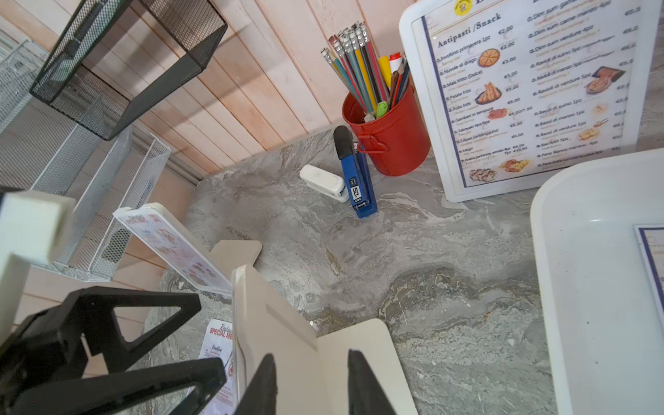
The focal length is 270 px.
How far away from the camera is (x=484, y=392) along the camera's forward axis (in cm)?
26.8

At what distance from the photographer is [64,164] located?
1.681 ft

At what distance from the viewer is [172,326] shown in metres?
0.210

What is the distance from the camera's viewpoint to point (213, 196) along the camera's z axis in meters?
0.734

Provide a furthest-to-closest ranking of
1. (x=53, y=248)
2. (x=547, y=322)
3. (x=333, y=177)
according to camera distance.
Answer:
(x=333, y=177), (x=547, y=322), (x=53, y=248)

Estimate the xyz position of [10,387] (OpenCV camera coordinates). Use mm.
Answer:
(-149, 78, 113)

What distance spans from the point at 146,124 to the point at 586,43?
836mm

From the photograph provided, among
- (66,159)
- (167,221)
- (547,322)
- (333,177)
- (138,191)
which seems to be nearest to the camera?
(547,322)

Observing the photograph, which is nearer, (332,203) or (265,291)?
(265,291)

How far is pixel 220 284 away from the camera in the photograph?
0.474 metres

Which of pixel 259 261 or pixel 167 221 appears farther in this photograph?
pixel 259 261

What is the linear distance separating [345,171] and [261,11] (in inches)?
11.59

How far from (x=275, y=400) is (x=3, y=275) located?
14.1cm

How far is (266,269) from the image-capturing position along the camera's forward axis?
1.644 feet

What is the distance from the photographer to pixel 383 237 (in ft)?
1.326

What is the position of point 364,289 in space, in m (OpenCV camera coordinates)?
(0.044, 0.107, 0.381)

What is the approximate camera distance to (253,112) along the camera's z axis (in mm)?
629

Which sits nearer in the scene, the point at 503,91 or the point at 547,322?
the point at 547,322

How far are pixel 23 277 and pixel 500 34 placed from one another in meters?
0.371

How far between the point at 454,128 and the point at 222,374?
30.6cm

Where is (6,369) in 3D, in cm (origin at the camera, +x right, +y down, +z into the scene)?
(-15.3, 7.1, 11.6)

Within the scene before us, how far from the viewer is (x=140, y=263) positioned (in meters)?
0.661

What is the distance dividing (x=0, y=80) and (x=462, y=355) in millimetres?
829
